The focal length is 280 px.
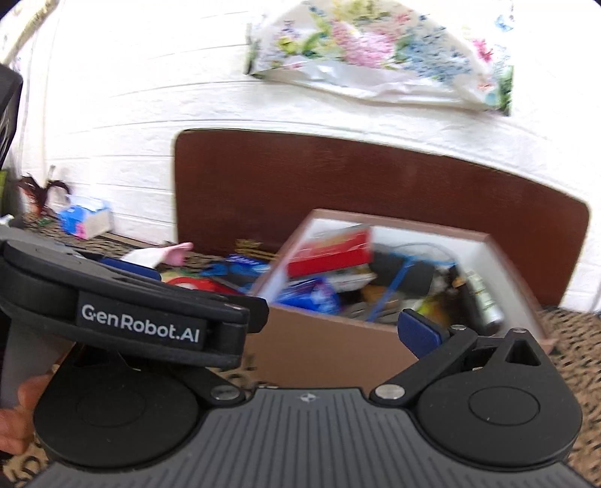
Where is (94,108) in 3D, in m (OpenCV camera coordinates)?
(-0.568, -0.364, 0.518)

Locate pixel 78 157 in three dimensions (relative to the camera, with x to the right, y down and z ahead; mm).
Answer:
(-666, -253, 582)

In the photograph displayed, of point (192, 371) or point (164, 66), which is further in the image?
point (164, 66)

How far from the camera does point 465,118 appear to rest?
0.396 m

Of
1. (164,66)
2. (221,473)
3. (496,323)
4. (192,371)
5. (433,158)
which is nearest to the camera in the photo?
(221,473)

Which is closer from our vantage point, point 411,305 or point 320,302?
point 320,302

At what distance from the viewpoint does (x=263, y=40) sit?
35.5cm

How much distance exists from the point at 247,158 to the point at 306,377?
0.377 metres

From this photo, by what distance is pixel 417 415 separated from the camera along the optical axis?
0.155ft

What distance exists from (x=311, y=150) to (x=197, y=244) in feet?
1.029

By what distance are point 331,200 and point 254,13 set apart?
0.368 meters

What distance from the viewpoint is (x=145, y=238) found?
2.031 feet

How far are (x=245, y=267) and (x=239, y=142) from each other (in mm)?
224

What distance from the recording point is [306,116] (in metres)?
0.453

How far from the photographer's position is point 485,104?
1.089 ft

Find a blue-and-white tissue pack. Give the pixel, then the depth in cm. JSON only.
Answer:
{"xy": [86, 217], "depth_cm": 53.9}

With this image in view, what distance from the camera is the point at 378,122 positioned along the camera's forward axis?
43.4cm

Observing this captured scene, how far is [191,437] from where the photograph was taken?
4.0cm
